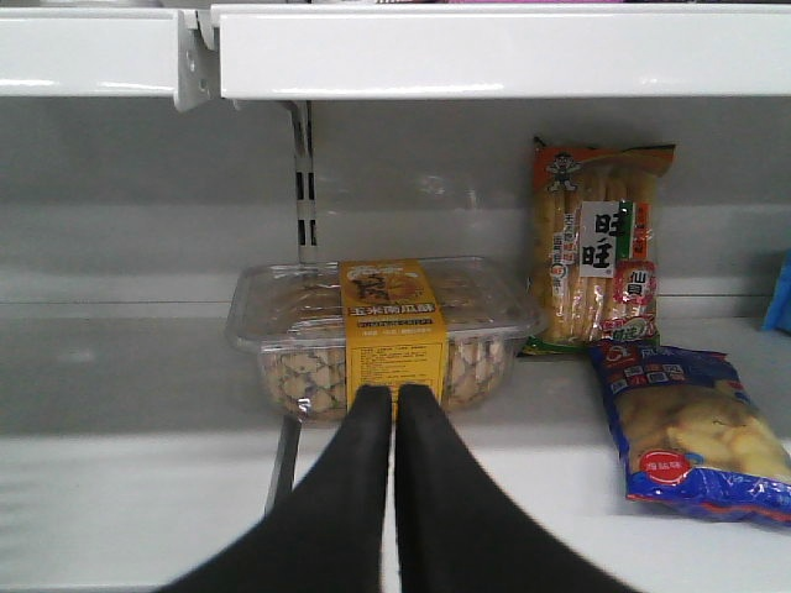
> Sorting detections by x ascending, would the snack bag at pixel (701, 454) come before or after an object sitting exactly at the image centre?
after
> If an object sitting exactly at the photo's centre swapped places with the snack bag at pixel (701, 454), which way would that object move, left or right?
right
